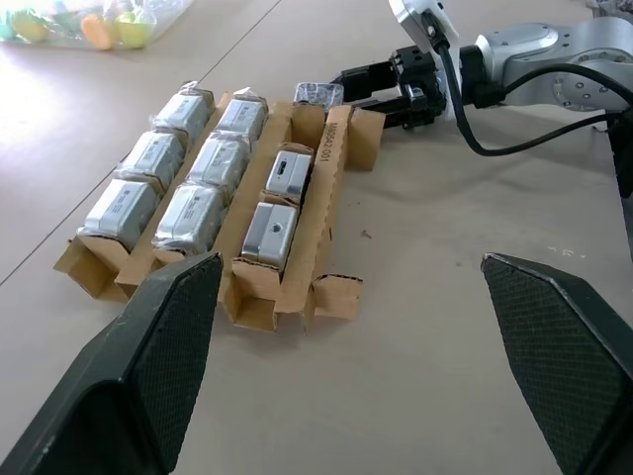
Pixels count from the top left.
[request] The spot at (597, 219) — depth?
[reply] Approx. 28.5cm.
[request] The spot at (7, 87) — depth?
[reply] Approx. 37.0cm.
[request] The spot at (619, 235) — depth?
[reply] Approx. 27.6cm.
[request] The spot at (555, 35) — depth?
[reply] Approx. 28.9cm.
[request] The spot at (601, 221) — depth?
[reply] Approx. 28.3cm.
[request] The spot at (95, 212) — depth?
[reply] Approx. 22.1cm.
